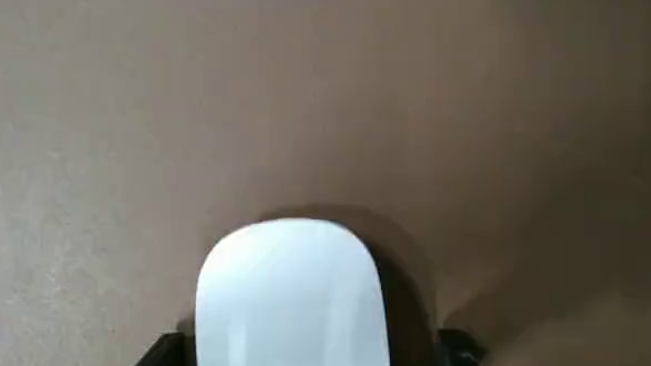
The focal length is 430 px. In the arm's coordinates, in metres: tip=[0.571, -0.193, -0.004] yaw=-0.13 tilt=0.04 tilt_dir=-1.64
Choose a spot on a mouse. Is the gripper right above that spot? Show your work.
Mouse: pixel (291, 337)
Spot straight below the gripper: (315, 335)
Gap right in the image ≈ -0.005 m
Gap up in the image ≈ 0.014 m
Image right, in the arm's axes = (cos(yaw), sin(yaw)) = (cos(-0.13), sin(-0.13)) = (0.992, -0.130)
Image up, in the arm's axes = (-sin(yaw), cos(yaw)) = (0.130, 0.992)
Move = gap right * image right + gap up * image up = -0.005 * (0.992, -0.130) + 0.014 * (0.130, 0.992) = (-0.003, 0.015) m
Goal = tip + move = (0.571, -0.193) + (-0.003, 0.015) = (0.568, -0.178) m
Length of the move = sqrt((-0.003)^2 + 0.015^2) = 0.015 m
Lined up (within 0.02 m)? 0.015 < 0.02, so yes
